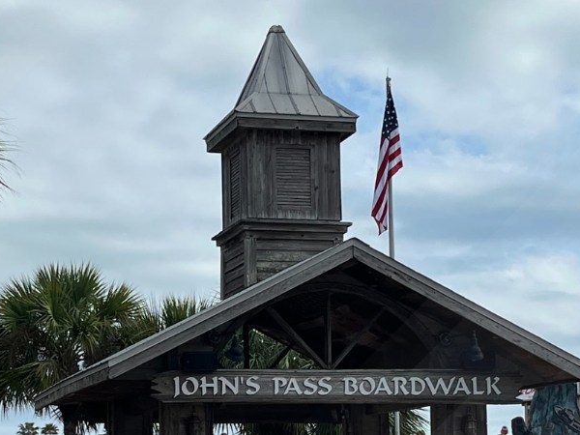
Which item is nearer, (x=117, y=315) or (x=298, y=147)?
(x=298, y=147)

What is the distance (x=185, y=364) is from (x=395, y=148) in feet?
29.9

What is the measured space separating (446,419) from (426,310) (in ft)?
4.71

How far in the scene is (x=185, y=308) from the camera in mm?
27277

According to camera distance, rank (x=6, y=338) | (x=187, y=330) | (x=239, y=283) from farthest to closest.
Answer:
(x=6, y=338) → (x=239, y=283) → (x=187, y=330)

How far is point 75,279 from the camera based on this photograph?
2629 centimetres

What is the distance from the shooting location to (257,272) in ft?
66.7

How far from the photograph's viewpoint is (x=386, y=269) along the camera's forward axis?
53.0 feet

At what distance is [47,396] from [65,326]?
7.32 meters

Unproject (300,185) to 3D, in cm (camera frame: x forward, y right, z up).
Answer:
(2092, 16, 52)

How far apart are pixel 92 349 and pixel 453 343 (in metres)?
10.5

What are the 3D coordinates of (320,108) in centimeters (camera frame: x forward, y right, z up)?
(2141, 50, 178)

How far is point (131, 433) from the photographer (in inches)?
784

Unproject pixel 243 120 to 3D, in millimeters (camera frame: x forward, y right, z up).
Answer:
(20722, -744, 1542)

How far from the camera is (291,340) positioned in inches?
737

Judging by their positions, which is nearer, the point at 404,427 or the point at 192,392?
the point at 192,392

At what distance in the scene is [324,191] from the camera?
2090cm

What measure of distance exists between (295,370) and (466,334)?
95.0 inches

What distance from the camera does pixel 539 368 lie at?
17.0 m

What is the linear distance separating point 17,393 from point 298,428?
5979 mm

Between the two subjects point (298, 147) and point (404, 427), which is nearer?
point (298, 147)

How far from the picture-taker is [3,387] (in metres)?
25.8

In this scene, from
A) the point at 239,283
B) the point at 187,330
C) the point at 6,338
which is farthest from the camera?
the point at 6,338
